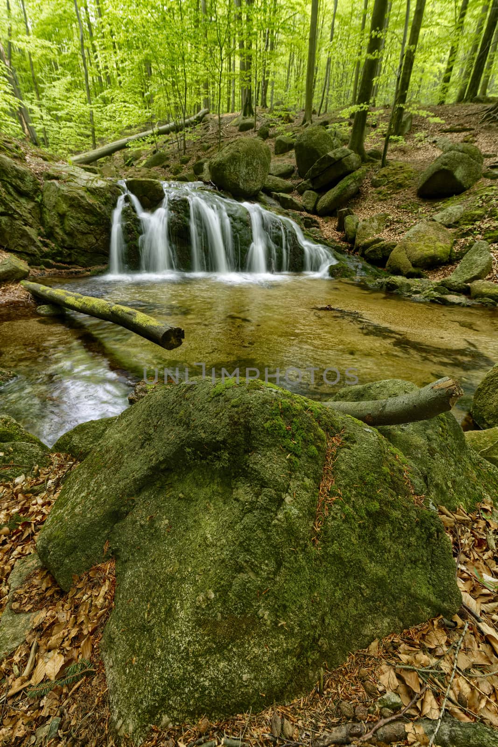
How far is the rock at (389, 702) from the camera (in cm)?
135.4
